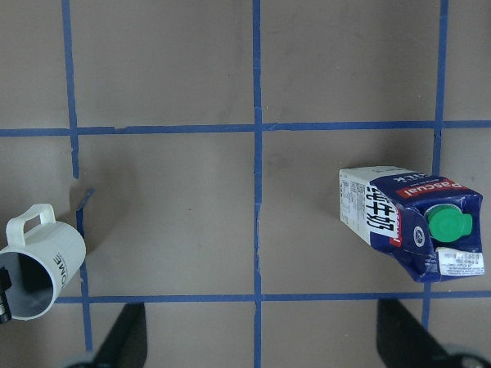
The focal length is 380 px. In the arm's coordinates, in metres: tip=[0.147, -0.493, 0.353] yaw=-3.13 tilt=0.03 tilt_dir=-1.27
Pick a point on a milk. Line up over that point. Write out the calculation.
Milk: at (409, 220)
Where the gripper would land: (243, 193)
Offset right in the picture ~ 0.148 m
Offset up in the picture ~ -0.006 m
Picture right, in the arm's axes = (cos(yaw), sin(yaw)) = (cos(-3.13), sin(-3.13)) = (-1.000, -0.012)
Picture up, in the arm's axes = (-sin(yaw), cos(yaw)) = (0.012, -1.000)
Move = offset right * picture right + offset up * picture up = 0.148 * (-1.000, -0.012) + (-0.006) * (0.012, -1.000) = (-0.148, 0.004) m
Goal = tip + move = (0.147, -0.493) + (-0.148, 0.004) = (-0.001, -0.489) m
Distance to move = sqrt((-0.148)**2 + 0.004**2) = 0.148 m
Lined up already (within 0.02 m)? 0.148 >= 0.02, so no
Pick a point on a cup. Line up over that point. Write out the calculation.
Cup: at (39, 258)
Where the gripper would land: (243, 193)
Offset right in the picture ~ -0.226 m
Offset up in the picture ~ -0.051 m
Picture right, in the arm's axes = (cos(yaw), sin(yaw)) = (cos(-3.13), sin(-3.13)) = (-1.000, -0.012)
Picture up, in the arm's axes = (-sin(yaw), cos(yaw)) = (0.012, -1.000)
Move = offset right * picture right + offset up * picture up = -0.226 * (-1.000, -0.012) + (-0.051) * (0.012, -1.000) = (0.225, 0.054) m
Goal = tip + move = (0.147, -0.493) + (0.225, 0.054) = (0.372, -0.439) m
Distance to move = sqrt(0.225**2 + 0.054**2) = 0.231 m
Lined up already (within 0.02 m)? 0.231 >= 0.02, so no
